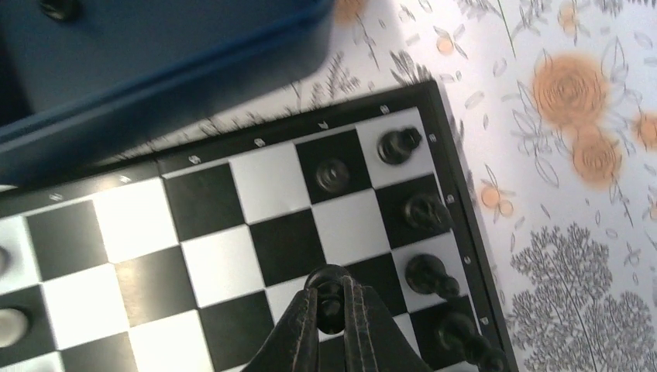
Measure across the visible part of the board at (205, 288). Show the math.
True size: about 21.6 cm
Edges: (26, 335), (475, 219)
Size in the image = sqrt((475 - 26)^2 + (335 - 219)^2) = 464 px
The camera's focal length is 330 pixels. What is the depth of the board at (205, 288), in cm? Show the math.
Distance = focal length * true size / size in the image = 330 * 21.6 / 464 = 15.4 cm
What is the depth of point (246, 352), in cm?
15.5
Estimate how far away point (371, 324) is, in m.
0.069
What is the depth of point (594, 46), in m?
0.193
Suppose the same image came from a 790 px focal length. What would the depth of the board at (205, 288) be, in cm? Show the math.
Distance = focal length * true size / size in the image = 790 * 21.6 / 464 = 36.8 cm
